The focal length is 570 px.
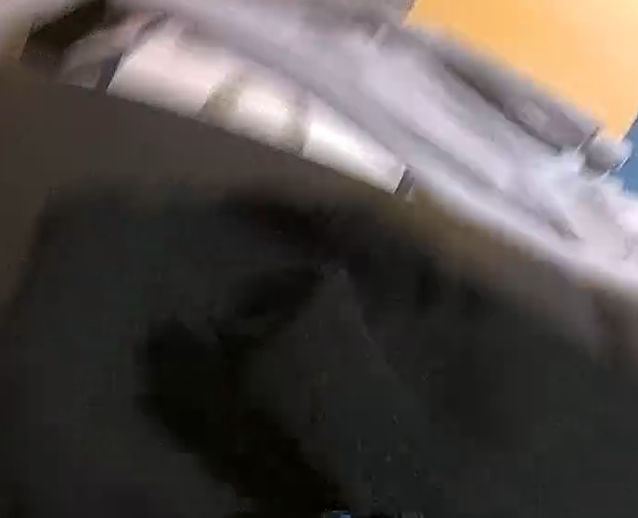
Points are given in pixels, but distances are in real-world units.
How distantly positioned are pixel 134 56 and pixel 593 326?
0.510 m

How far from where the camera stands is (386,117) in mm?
623

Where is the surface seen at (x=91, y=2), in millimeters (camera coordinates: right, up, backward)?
(-310, 362, -683)

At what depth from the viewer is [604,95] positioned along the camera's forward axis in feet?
2.607

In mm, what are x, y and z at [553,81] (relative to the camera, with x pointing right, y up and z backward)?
(345, 286, -796)

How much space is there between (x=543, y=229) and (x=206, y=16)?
467mm

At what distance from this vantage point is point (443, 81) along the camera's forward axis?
2.269ft

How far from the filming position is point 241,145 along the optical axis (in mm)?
319

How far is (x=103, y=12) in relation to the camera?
0.691 metres

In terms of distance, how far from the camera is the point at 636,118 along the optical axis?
0.802m

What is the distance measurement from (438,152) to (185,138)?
0.381 m

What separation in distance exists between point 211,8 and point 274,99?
16.8 centimetres

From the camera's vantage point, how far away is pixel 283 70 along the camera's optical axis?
626 mm

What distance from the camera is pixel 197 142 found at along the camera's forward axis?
12.06 inches

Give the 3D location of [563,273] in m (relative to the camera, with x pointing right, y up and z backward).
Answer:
(0.164, -0.006, -0.363)

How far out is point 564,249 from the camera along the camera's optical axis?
0.600 metres
